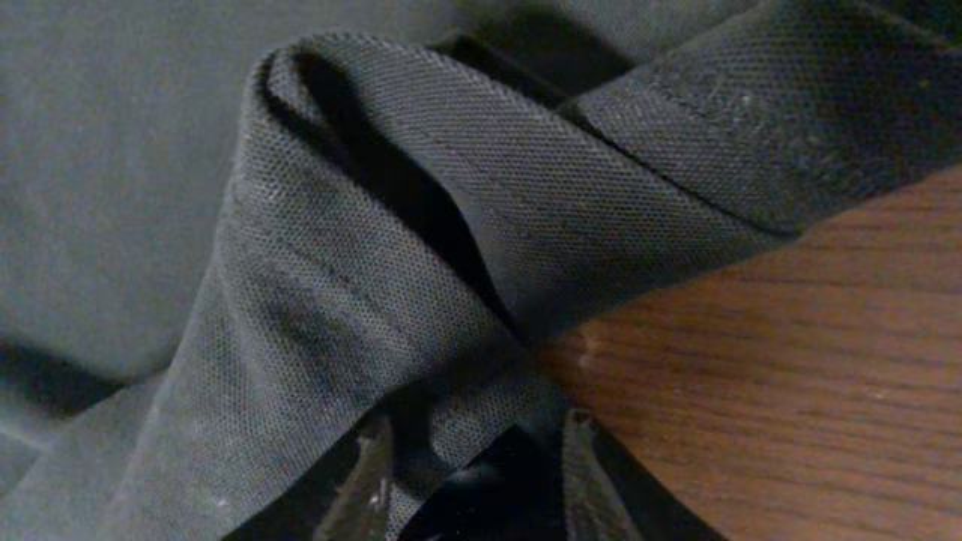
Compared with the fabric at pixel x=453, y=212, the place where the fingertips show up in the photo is lower.
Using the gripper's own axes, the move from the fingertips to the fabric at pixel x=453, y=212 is 0.4 centimeters left, 4.2 centimeters up and 1.9 centimeters forward.
